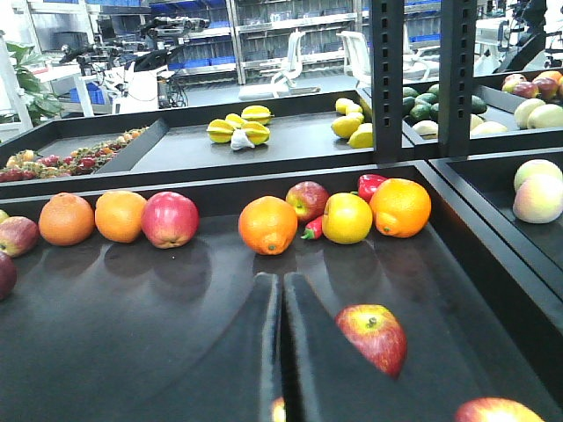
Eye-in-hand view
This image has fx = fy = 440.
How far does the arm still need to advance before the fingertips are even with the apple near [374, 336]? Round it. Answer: About 23 cm along the axis.
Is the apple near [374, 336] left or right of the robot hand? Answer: The apple near [374, 336]? right.
